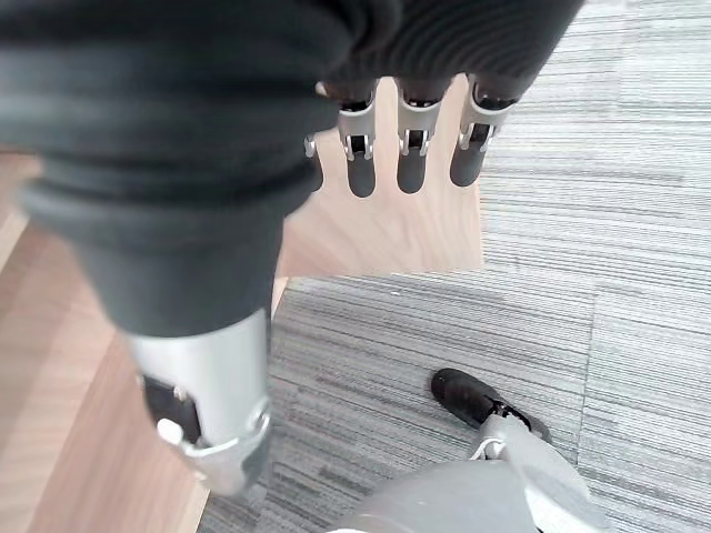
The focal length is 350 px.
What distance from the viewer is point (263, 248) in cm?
5.3

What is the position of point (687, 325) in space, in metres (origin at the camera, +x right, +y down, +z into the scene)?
(0.474, 0.058, 0.475)

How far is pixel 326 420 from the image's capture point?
0.621 m

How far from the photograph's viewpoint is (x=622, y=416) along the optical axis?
1.580ft

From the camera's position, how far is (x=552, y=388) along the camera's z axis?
20.31 inches

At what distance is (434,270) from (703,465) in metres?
0.427

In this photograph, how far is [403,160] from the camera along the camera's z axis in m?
0.206

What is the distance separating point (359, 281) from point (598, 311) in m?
0.367

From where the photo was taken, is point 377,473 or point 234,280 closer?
point 234,280

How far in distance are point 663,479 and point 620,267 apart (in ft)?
0.945

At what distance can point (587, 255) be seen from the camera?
1.749ft

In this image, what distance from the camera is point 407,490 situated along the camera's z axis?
17.7 cm

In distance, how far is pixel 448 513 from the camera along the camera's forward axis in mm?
163

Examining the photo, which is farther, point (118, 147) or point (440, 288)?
point (440, 288)

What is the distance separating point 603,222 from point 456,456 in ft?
1.387

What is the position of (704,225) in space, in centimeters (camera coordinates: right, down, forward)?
(51.8, -8.2, 49.1)

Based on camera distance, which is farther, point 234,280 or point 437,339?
point 437,339
